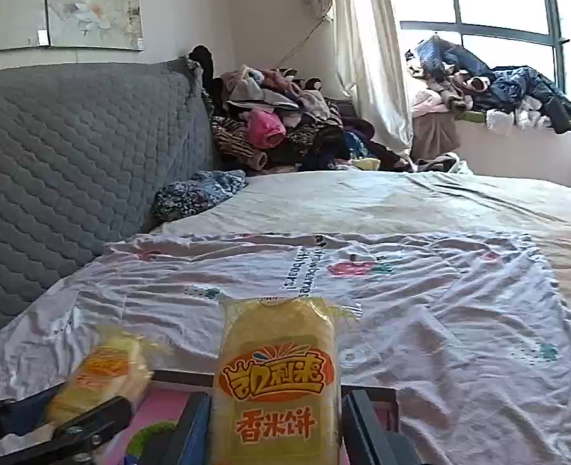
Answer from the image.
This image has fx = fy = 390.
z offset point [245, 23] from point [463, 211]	4.8 feet
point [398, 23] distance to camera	6.9 feet
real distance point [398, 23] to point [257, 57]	3.2 feet
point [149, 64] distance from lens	5.2 feet
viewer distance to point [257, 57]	8.2 feet
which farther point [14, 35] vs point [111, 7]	point [111, 7]
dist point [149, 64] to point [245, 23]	3.8 feet
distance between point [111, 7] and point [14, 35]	1.9 feet
